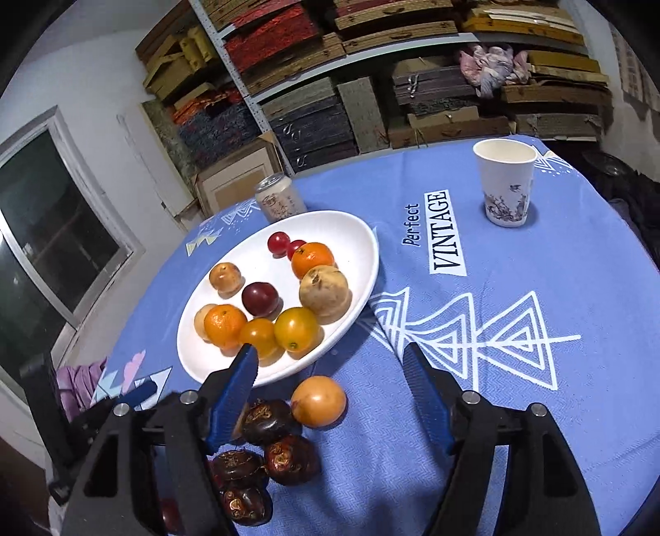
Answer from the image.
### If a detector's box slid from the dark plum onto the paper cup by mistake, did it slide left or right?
right

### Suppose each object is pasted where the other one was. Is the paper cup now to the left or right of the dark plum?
left

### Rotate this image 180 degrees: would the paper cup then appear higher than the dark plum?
no

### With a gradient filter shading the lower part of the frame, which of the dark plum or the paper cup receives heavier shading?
the dark plum

